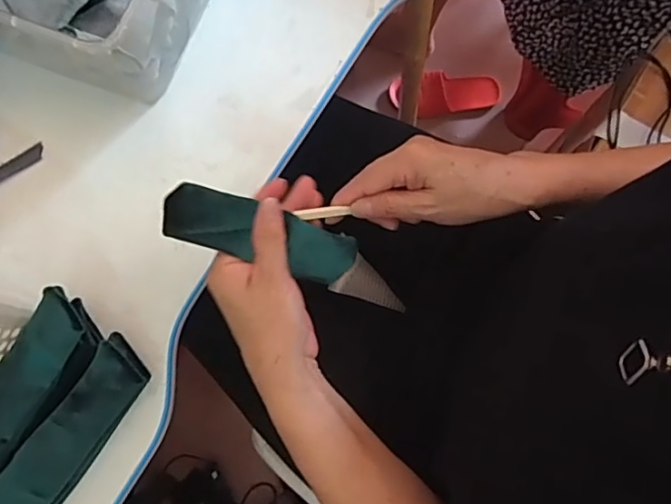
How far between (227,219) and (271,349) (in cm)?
9.3

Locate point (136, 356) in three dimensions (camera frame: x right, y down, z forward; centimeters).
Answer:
(-15.8, 8.3, 45.5)

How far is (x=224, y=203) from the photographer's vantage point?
1.279ft

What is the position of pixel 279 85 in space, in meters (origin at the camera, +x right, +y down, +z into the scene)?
(-0.053, -0.156, 0.521)

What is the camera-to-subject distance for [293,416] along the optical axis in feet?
1.21

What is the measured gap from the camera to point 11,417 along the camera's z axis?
43.9cm

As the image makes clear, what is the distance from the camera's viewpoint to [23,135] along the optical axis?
51.2cm

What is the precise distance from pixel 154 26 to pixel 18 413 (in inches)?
12.62

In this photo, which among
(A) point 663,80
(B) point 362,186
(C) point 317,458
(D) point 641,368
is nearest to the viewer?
(D) point 641,368

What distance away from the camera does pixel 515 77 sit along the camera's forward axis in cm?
116.6

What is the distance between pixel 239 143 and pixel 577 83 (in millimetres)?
750

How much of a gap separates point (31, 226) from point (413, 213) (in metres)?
0.34

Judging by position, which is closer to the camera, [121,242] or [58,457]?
[58,457]

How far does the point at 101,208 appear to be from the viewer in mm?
497

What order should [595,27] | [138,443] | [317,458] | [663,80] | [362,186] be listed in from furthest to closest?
[595,27], [663,80], [138,443], [362,186], [317,458]

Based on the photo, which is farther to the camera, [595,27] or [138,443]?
[595,27]

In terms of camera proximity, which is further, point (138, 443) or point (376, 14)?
point (376, 14)

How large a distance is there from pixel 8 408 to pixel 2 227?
0.16 metres

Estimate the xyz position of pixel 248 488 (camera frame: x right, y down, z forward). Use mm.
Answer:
(-159, 430, 1051)

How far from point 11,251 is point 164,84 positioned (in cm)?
19.7

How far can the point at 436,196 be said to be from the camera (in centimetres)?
38.9

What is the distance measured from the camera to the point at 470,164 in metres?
0.39

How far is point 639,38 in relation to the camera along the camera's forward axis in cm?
84.9
